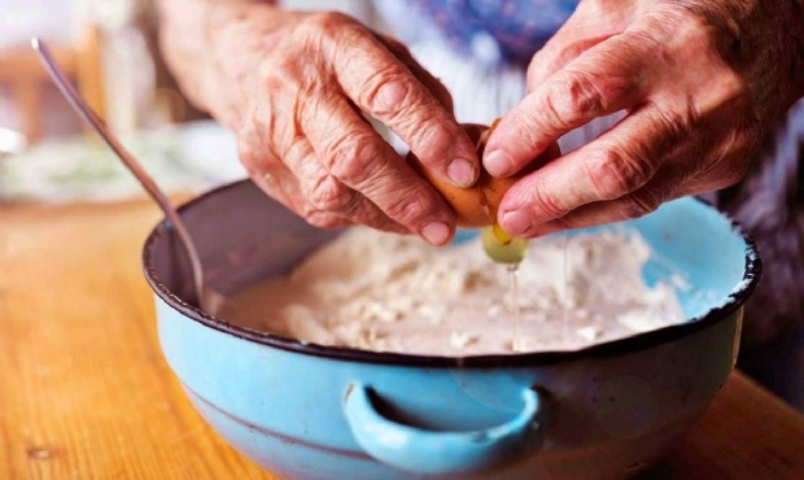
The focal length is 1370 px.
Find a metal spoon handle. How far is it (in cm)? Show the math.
Pixel: (125, 157)
Opposite edges: (34, 38), (202, 305)
Size in the image = √((202 - 34)² + (305 - 38)²) = 315 px
Actual size ≈ 13.5 cm
Depth = focal length × actual size / size in the image = 1370 × 13.5 / 315 = 58.7 cm
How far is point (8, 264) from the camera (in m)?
0.762
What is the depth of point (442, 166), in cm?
51.7
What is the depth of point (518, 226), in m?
0.519
